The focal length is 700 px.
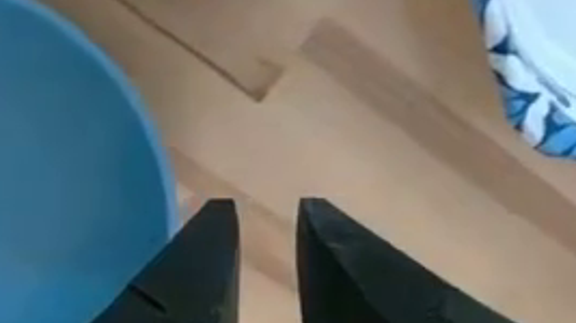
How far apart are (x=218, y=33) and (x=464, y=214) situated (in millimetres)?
128

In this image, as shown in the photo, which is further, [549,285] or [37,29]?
[549,285]

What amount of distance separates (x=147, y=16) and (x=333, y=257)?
204 mm

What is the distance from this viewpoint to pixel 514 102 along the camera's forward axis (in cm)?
25.2

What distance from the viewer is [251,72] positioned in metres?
0.280

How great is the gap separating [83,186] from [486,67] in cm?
16.7

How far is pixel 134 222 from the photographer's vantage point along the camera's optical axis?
0.794 ft

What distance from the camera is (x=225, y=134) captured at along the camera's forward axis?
0.930ft

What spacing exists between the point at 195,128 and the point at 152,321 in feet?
0.712

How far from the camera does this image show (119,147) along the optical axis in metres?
0.238

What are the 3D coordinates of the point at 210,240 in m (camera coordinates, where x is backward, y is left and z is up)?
(-0.088, 0.010, -0.010)

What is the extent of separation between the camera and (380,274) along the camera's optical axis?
8.1 cm

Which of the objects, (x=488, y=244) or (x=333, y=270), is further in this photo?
(x=488, y=244)

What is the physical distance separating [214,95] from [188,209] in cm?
4.8

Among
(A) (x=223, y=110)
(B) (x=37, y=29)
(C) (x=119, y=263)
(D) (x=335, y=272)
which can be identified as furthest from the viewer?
(A) (x=223, y=110)

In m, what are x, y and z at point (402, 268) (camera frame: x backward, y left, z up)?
(-0.084, -0.013, -0.012)

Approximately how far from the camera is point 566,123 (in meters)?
0.259

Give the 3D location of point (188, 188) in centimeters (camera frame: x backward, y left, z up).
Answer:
(-28.5, 4.1, -1.1)

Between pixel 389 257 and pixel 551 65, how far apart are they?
0.228 metres

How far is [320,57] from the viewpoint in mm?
282

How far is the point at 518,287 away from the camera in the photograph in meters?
0.316

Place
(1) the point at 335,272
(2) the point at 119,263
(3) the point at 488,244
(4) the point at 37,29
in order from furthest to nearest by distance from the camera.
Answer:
(3) the point at 488,244, (2) the point at 119,263, (4) the point at 37,29, (1) the point at 335,272

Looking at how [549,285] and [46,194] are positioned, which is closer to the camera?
[46,194]
